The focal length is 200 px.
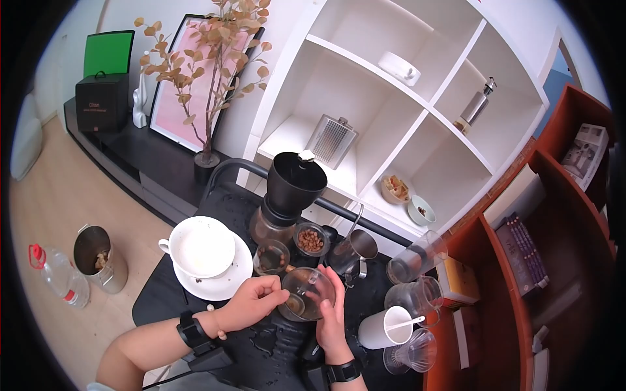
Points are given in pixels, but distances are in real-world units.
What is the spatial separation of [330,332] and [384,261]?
0.323 meters

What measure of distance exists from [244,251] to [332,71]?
2.516ft

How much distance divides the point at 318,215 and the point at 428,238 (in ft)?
1.779

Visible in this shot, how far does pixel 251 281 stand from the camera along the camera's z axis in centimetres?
24.3

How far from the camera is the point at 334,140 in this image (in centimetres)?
61.0

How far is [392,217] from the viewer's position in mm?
668

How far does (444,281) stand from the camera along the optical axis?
58.3 centimetres

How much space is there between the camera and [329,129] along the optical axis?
23.40 inches

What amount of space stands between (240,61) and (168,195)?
66.1 centimetres

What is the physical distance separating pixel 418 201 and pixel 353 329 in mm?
578

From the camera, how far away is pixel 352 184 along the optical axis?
26.62 inches

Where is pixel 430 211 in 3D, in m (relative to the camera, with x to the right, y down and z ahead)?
(0.455, 0.069, 0.711)

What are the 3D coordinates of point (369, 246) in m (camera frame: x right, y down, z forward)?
(0.110, 0.109, 0.403)

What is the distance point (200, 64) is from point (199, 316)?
3.593 feet

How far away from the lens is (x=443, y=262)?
1.978 ft

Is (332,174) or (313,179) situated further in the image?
(332,174)

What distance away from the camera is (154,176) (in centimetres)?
75.2

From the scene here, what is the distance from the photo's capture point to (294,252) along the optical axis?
42.1 centimetres

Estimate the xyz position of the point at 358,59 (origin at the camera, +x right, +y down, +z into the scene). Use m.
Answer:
(0.094, -0.311, 0.379)
